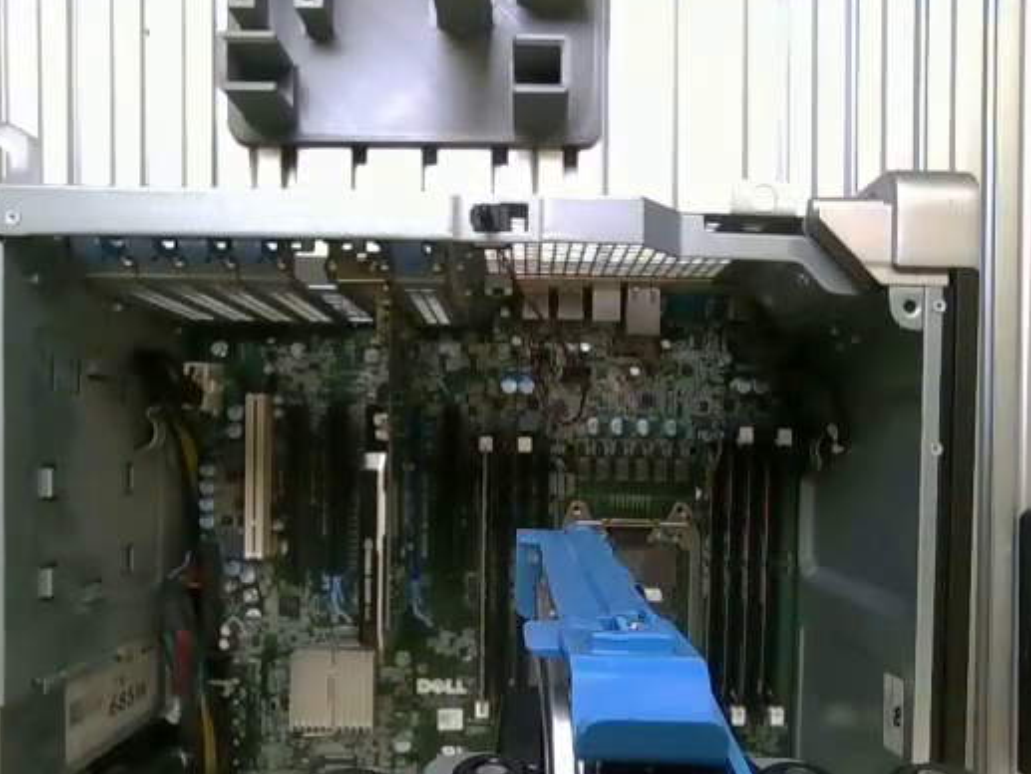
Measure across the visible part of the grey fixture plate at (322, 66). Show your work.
Real span ≈ 20.4 cm
Opposite edges: (222, 69), (605, 69)
Span in the image = 605 − 222 = 383 px
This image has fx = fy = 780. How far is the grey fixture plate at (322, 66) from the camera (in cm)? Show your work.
Depth = focal length × real span ÷ span in the image = 780 × 20.4 ÷ 383 = 41.5 cm
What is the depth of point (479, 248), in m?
0.30
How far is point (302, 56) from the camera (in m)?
0.43
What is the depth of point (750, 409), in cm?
41.8
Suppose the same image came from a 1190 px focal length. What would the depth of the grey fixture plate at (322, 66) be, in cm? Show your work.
Depth = focal length × real span ÷ span in the image = 1190 × 20.4 ÷ 383 = 63.4 cm
